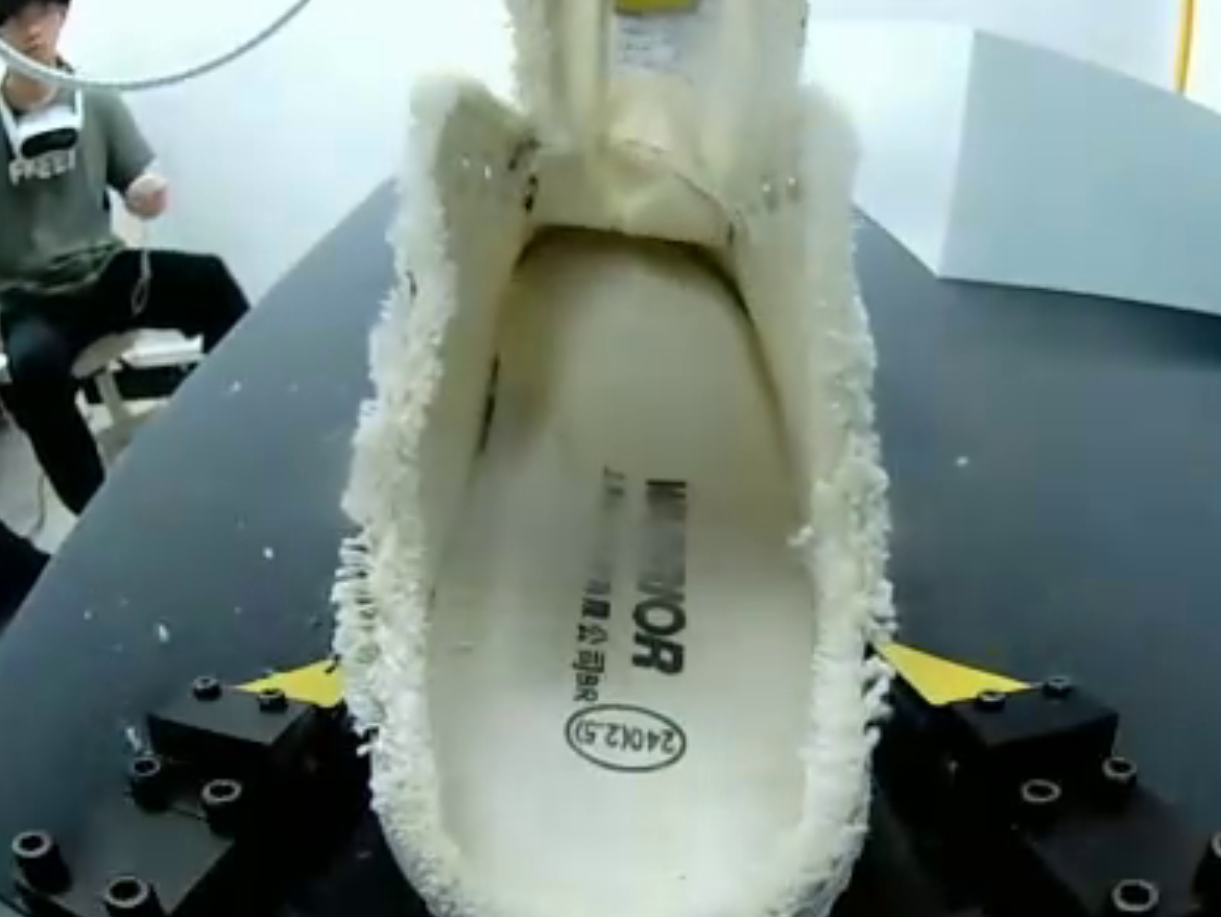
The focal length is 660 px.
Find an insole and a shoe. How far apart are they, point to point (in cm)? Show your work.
Insole: at (618, 686), depth ≈ 9.5 cm
Shoe: at (618, 602), depth ≈ 11.3 cm
Gap in the image plane ≈ 0.9 cm
Depth gap = 11.3 − 9.5 = 1.8 cm
Straight-line distance = √(gap in the image plane² + depth gap²) = √(0.9² + 1.8²) = 2.0 cm
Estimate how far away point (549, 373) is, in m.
0.152
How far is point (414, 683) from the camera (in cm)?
7.1
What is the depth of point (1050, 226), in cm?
31.6
